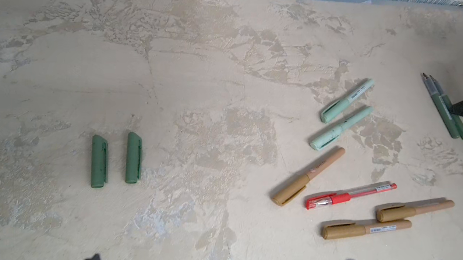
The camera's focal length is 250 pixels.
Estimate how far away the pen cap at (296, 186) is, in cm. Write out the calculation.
Real size ≈ 5.8 cm
Edge pixels: (275, 203), (309, 177)
Size in the image = √((309 − 275)² + (203 − 177)²) = 43 px
Depth = focal length × real size / size in the image = 250 × 5.8 / 43 = 33.7 cm
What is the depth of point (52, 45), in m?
0.34
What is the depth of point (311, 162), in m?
0.35
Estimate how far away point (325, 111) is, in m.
0.38
